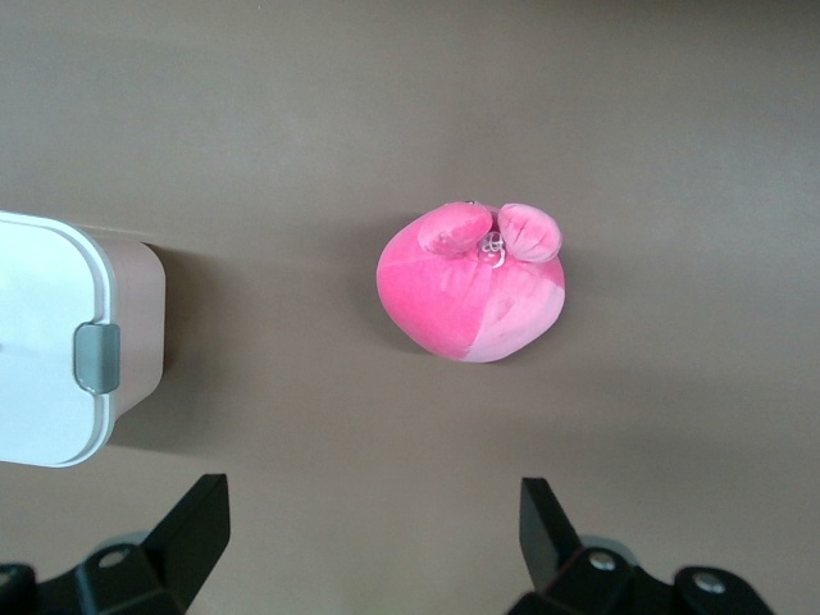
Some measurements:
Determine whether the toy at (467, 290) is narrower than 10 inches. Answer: Yes
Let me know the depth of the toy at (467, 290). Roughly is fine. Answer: The camera is 42 centimetres from the toy at (467, 290).
